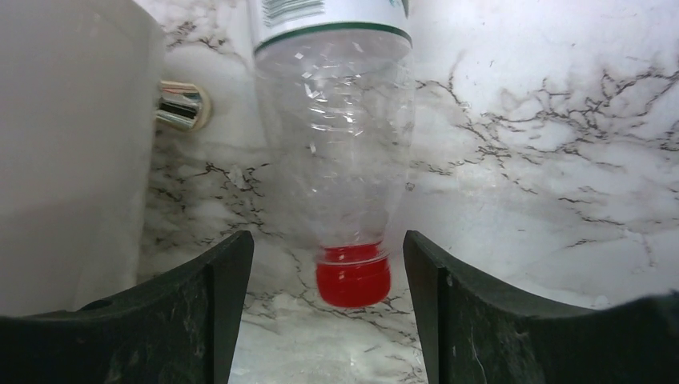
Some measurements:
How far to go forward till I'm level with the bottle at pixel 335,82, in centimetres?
4.0 cm.

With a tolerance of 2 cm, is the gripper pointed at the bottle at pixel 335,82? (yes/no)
No.

